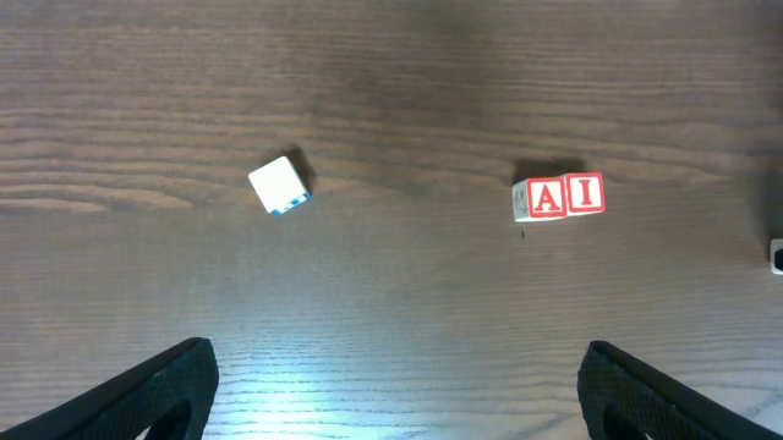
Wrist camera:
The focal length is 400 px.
Tell me whether the block seen at column 275, row 181 sits left of the fingers. Write 1 for yes and 0 for no. 1
What's the approach-axis offset to the block seen at column 275, row 181 from the fingertips? No need to be exact. 0.19 metres
